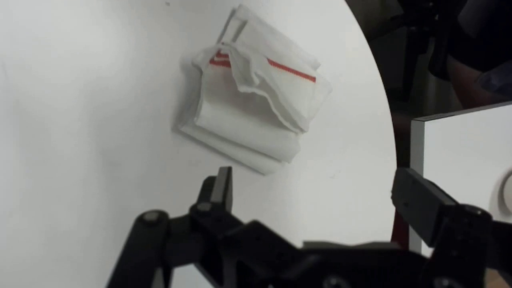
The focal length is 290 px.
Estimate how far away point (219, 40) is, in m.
0.35
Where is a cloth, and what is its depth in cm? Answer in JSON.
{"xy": [247, 116], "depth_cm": 35.7}
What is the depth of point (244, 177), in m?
0.40
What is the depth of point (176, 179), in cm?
36.2
